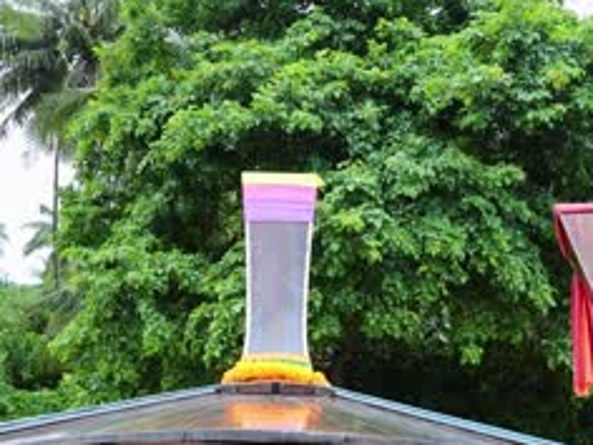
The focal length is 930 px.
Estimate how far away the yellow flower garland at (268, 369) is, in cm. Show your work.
Endpoints: (220, 379), (329, 382)
Real span ≈ 33.3 cm
Span in the image = sqrt((329 - 220)^2 + (382 - 379)^2) = 109 px
Depth = focal length * real span / span in the image = 930 * 33.3 / 109 = 284.1 cm
